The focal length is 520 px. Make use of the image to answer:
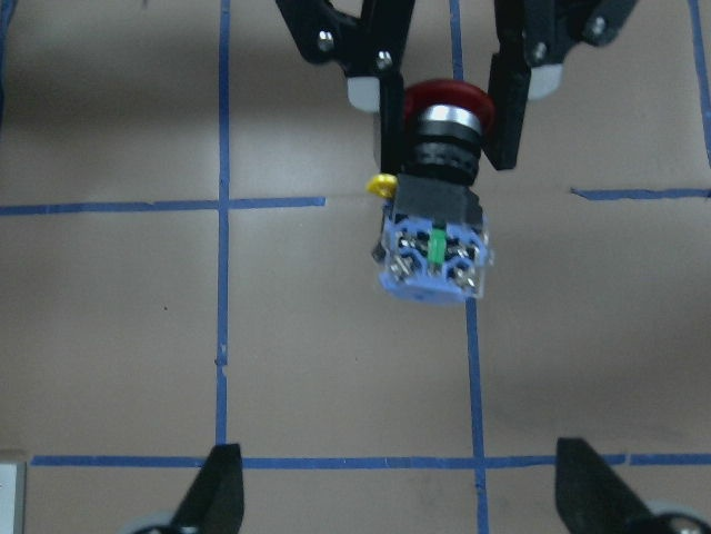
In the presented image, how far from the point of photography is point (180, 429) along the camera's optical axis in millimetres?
487

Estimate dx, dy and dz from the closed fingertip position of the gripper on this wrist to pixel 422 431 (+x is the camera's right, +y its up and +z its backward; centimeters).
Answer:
(4.8, -9.3, -31.4)

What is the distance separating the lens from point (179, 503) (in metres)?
0.48

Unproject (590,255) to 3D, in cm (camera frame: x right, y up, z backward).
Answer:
(21.9, 1.1, -48.7)

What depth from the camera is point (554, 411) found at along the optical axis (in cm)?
46.9

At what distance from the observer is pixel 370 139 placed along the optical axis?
516 millimetres

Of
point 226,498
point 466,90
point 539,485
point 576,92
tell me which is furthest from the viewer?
point 576,92

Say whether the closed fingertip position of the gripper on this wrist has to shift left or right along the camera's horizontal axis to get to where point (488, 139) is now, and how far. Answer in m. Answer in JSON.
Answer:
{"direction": "right", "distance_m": 0.042}

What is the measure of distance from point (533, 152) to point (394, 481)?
1.105ft

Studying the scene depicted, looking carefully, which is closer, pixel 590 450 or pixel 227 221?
pixel 590 450

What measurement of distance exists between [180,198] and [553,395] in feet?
1.33

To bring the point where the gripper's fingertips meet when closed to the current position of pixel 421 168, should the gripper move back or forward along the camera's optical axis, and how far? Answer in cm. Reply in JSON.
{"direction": "forward", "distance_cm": 3.7}

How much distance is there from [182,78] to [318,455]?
1.317 ft

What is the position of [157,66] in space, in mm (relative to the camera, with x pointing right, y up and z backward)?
(-210, 210, -540)

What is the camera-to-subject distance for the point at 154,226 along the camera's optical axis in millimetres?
516

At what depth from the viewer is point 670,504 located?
0.45 metres

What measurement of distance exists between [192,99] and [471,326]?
36.2 cm

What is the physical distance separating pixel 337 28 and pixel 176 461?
441 mm

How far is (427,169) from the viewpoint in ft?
0.65

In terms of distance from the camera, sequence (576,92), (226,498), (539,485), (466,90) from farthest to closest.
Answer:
(576,92)
(539,485)
(466,90)
(226,498)

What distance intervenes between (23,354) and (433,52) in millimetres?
506

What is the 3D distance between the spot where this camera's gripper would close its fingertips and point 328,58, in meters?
0.13

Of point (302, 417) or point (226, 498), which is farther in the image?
point (302, 417)

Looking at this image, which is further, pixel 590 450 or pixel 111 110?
pixel 111 110

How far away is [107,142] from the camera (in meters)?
0.53

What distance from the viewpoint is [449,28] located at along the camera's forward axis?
52.7 cm

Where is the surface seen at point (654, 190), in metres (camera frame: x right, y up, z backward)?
(0.283, 0.073, -0.492)
